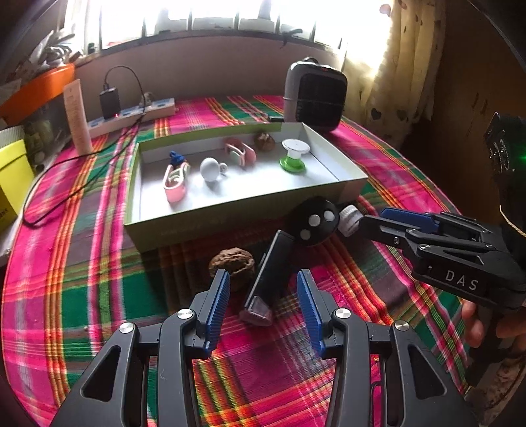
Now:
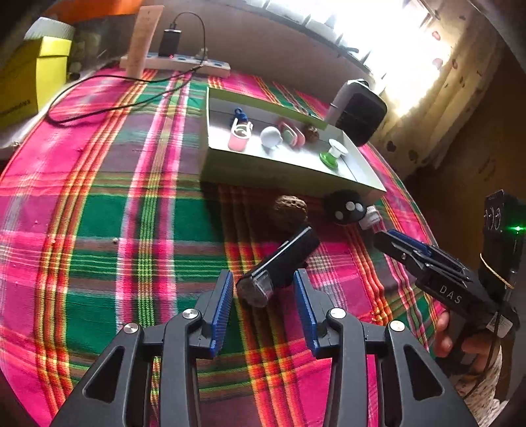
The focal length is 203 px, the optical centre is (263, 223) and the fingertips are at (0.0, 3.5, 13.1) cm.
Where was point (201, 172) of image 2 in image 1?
[134, 246]
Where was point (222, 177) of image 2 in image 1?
[159, 242]
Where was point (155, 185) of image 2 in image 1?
[106, 268]
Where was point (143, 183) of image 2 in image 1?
[97, 269]
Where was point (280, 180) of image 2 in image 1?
[224, 221]
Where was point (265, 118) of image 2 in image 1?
[210, 146]
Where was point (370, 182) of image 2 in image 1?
[346, 171]
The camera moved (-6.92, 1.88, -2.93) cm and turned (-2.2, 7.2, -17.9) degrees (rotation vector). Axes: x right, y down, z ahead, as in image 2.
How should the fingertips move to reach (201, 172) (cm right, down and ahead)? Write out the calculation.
In image 1: (134, 246)
Lens distortion: too large to triangulate
Depth by eye ≈ 15.5 cm
Right of the camera ≈ -5.0 cm
Down from the camera ≈ -4.1 cm
From the fingertips = (right, down, depth) - fingertips = (-5.0, -4.1, 15.5) - (0.0, 3.5, 13.1) = (-5.0, -7.6, 2.4) cm
Between the fingers? no
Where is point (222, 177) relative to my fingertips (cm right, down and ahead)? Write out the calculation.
In image 1: (159, 242)
Lens distortion: too large to triangulate
Depth by eye ≈ 16.4 cm
Right of the camera = (x - centre x) × depth / focal length = (222 - 263) × 16.4 / 203 = -3.3 cm
Down from the camera = (y - centre y) × depth / focal length = (177 - 223) × 16.4 / 203 = -3.7 cm
From the fingertips = (right, down, depth) - fingertips = (-3.3, -3.7, 16.4) - (0.0, 3.5, 13.1) = (-3.3, -7.2, 3.3) cm
Between the fingers? no
